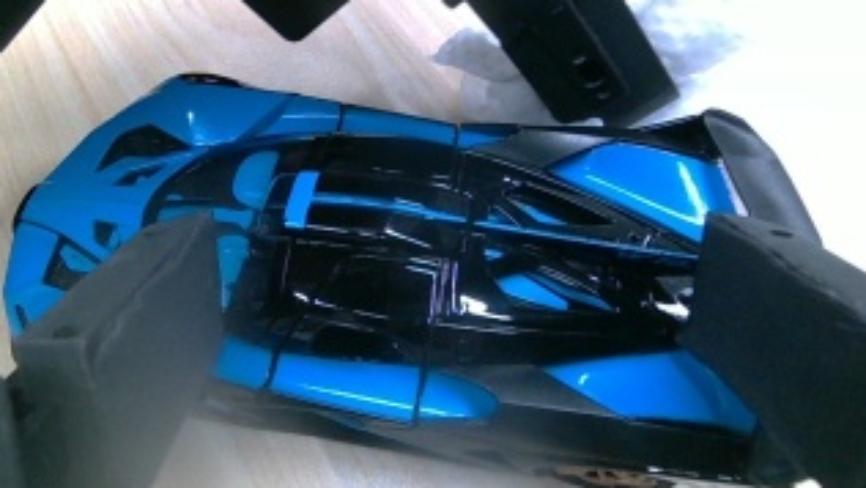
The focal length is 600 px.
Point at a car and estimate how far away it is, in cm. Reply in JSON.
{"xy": [456, 259], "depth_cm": 9.8}
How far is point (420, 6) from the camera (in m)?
0.181
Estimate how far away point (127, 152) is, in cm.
12.2
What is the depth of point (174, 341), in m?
0.073
